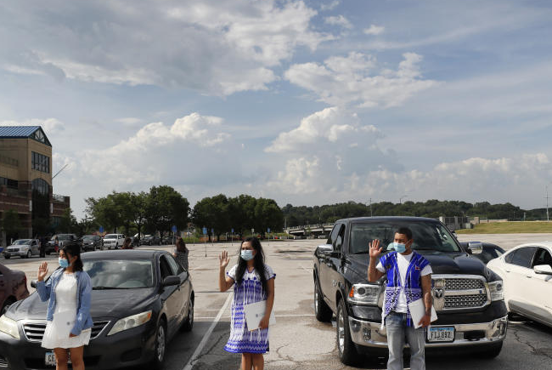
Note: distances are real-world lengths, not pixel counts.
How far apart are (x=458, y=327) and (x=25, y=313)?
4.89 meters

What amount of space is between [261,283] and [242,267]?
240 mm

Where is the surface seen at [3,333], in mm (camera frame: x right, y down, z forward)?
(-2992, 1637, 6119)

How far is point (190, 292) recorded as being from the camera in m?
9.57

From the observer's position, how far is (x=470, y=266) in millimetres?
6282

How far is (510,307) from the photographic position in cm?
928

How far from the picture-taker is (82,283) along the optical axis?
18.0 feet

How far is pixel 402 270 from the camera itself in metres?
5.23

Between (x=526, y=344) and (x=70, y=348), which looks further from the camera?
(x=526, y=344)

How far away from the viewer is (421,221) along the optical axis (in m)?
7.96

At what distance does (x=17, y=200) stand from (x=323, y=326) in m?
63.3

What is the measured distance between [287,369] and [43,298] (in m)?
2.93

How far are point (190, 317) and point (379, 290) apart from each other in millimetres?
4441

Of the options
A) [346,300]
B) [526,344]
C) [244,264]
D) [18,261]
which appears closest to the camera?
[244,264]

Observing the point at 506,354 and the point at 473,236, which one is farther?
the point at 473,236

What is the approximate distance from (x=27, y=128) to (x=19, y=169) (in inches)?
231

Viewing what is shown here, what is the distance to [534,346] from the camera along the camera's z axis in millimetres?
7578

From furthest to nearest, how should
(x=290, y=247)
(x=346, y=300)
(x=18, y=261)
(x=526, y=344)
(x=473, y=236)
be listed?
(x=473, y=236), (x=290, y=247), (x=18, y=261), (x=526, y=344), (x=346, y=300)

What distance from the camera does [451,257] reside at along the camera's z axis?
6.73m

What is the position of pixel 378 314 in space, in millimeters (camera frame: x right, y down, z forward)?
(1164, 1467, 6022)

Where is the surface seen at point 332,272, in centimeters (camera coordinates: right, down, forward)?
(82, 127, 775)

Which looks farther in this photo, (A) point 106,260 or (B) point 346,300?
(A) point 106,260

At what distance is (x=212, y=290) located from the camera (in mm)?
16231
